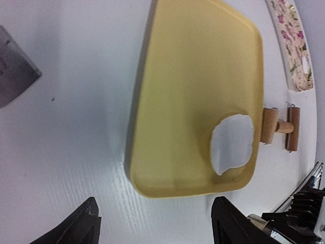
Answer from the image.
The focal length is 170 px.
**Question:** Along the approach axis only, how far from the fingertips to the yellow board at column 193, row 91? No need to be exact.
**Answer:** 0.15 m along the approach axis.

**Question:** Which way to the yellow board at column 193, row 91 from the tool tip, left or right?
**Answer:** It's right for the yellow board at column 193, row 91.

